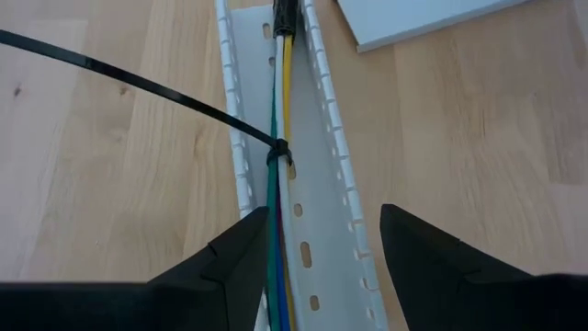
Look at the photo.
Question: In a mirror-image copy of the picture, is the long white slotted plastic channel near column 337, row 280 farther right than the slim black ziptie near column 105, row 70?
Answer: No

Question: Is it false that the slim black ziptie near column 105, row 70 sits right of the photo's centre?
Answer: Yes

Question: If pixel size alone were used to judge real size, would that method overestimate or underestimate the slim black ziptie near column 105, row 70 relative to the long white slotted plastic channel near column 337, row 280?
Answer: Overestimate

